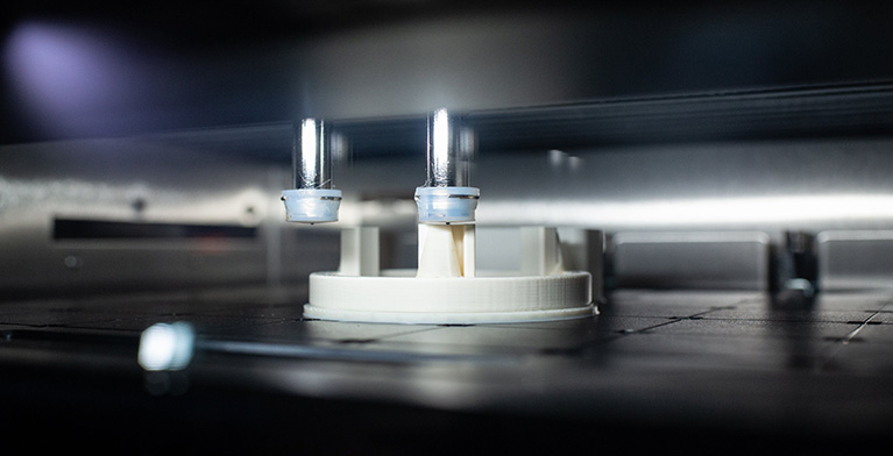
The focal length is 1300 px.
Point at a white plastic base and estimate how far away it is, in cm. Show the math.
Pixel: (448, 283)
Edge pixels: (311, 283), (590, 283)
Size in the image = 590 − 311 = 279 px
Physical size ≈ 5.5 cm
Depth = focal length × physical size / size in the image = 1300 × 5.5 / 279 = 25.6 cm
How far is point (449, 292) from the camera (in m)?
0.25
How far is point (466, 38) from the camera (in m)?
0.20
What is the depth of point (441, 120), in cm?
25.8
